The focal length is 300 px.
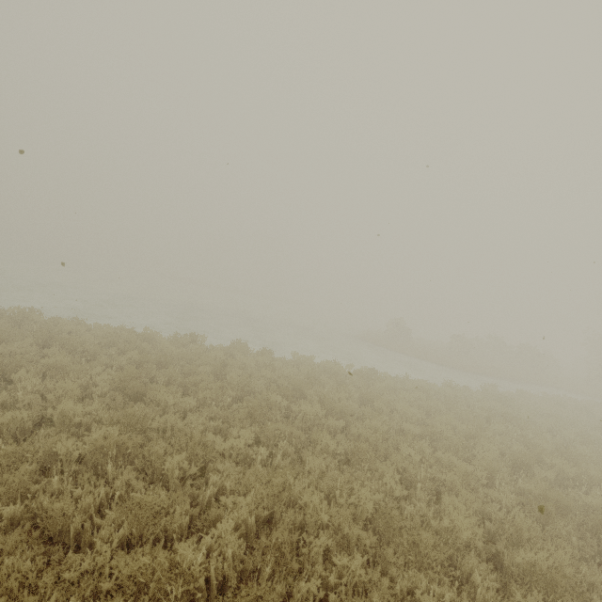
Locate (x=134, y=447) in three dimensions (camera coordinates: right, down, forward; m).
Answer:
(-2.82, 2.48, 5.11)

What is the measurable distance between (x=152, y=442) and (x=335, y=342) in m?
20.1

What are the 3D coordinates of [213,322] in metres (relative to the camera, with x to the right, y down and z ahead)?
(-6.47, 1.56, 22.14)

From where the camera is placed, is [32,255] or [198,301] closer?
[198,301]

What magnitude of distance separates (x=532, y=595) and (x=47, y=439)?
279 inches

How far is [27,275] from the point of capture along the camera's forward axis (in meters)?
26.1

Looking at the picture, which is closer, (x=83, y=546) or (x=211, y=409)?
(x=83, y=546)

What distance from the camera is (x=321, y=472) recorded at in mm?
5582

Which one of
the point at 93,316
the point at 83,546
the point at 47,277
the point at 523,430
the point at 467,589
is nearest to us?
the point at 83,546

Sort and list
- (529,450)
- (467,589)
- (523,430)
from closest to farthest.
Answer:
1. (467,589)
2. (529,450)
3. (523,430)

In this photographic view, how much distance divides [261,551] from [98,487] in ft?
7.95

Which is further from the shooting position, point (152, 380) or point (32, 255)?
point (32, 255)

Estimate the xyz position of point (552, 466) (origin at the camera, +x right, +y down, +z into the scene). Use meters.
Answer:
(6.73, 4.42, 8.05)

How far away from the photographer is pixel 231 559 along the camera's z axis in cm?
353

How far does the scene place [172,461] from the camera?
15.3 ft

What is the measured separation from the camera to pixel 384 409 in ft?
30.3

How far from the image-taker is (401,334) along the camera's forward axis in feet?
104

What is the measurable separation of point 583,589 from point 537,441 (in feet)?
20.0
